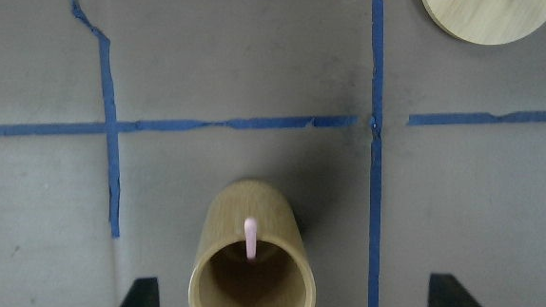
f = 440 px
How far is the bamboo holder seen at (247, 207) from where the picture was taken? Depth: 32 cm.
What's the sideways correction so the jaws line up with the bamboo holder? My estimate is 2 cm left.
